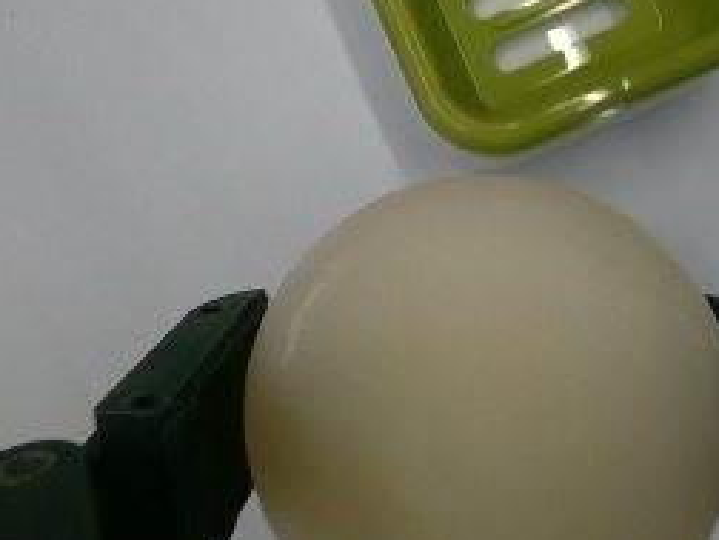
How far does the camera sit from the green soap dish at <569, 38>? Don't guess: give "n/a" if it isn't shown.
7.0 in
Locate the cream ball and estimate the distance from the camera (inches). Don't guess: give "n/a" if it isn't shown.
<492, 404>, 2.9 in
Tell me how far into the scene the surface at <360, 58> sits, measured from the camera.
7.6 in
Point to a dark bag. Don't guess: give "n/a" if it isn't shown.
n/a
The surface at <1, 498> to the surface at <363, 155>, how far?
5.7 in
